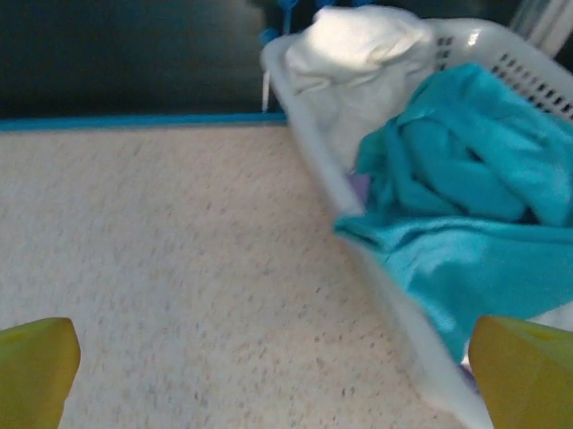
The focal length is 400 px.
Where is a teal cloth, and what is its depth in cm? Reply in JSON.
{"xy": [475, 222], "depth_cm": 22.5}
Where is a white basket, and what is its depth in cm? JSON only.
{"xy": [482, 42], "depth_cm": 40.5}
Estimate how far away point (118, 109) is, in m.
0.45
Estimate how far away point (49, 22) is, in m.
0.37
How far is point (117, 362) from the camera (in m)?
0.27
